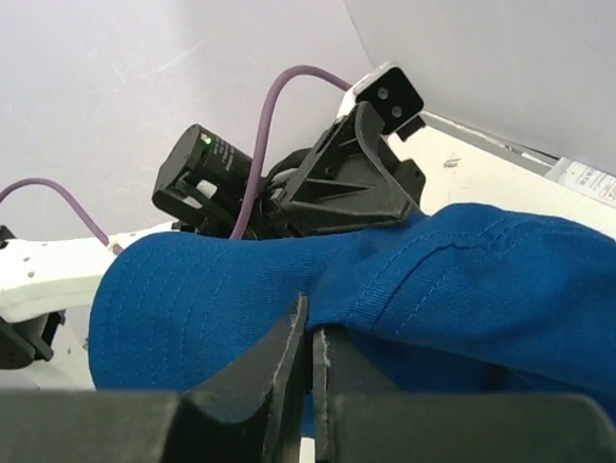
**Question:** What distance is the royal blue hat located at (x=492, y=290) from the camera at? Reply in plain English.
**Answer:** The range from the camera to the royal blue hat located at (x=492, y=290) is 13.1 centimeters.

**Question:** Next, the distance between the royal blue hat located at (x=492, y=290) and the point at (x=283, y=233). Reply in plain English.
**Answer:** The distance from the royal blue hat located at (x=492, y=290) to the point at (x=283, y=233) is 24.4 centimeters.

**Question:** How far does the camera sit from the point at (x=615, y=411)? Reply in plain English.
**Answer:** Along the camera's viewing axis, the point at (x=615, y=411) is 13.2 centimeters out.

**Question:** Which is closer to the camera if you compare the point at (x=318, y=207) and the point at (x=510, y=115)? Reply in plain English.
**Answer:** Of the point at (x=318, y=207) and the point at (x=510, y=115), the lower depth value goes to the point at (x=318, y=207).

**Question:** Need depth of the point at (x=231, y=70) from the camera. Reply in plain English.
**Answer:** Looking through the camera, the point at (x=231, y=70) is about 90.0 centimeters away.

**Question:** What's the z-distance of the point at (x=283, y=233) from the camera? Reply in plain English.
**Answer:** From where the picture was taken, the point at (x=283, y=233) is about 36.5 centimeters away.

